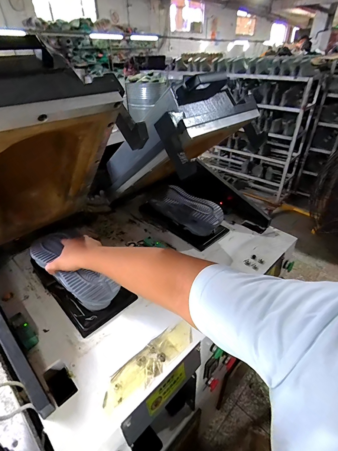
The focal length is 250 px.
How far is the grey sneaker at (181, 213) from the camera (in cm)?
82.8
